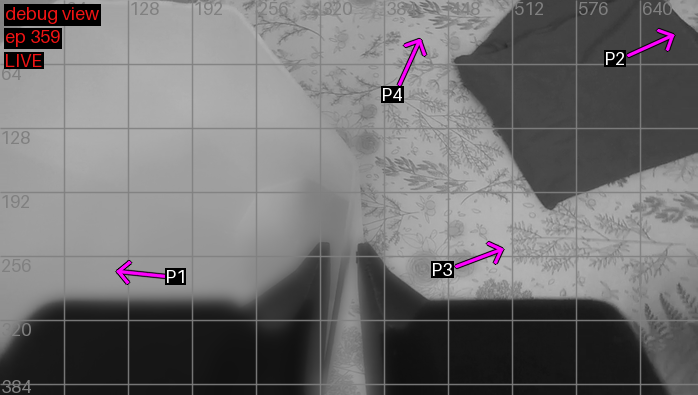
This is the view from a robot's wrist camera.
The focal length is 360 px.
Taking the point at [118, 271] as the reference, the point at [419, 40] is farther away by 0.175 metres.
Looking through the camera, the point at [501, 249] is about 0.384 metres away.
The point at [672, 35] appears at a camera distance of 0.367 metres.
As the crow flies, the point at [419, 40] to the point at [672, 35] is 0.261 metres.
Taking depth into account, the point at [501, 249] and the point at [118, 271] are 0.358 metres apart.
